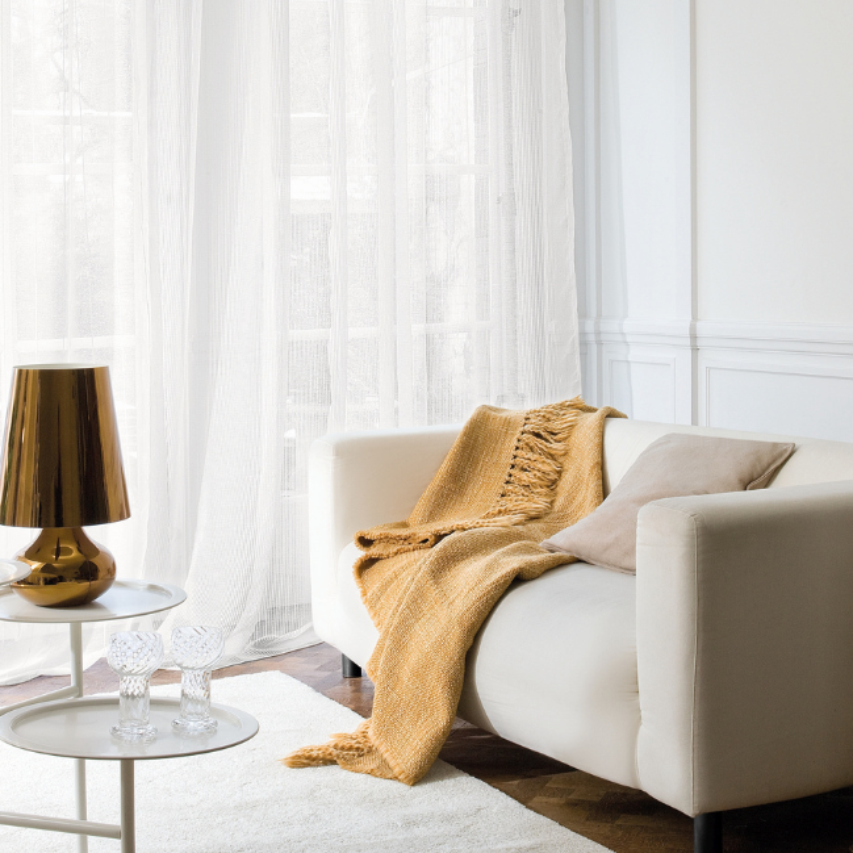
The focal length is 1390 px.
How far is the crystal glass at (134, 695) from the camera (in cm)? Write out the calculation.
Edge pixels: (134, 632), (134, 741)
True size ≈ 15.2 cm
Apparent size = 741 - 632 = 109 px
Distance = focal length × true size / apparent size = 1390 × 15.2 / 109 = 193.8 cm
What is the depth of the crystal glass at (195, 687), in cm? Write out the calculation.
Edge pixels: (198, 626), (189, 735)
True size ≈ 15.4 cm
Apparent size = √((198 - 189)² + (735 - 626)²) = 109 px
Distance = focal length × true size / apparent size = 1390 × 15.4 / 109 = 196.4 cm
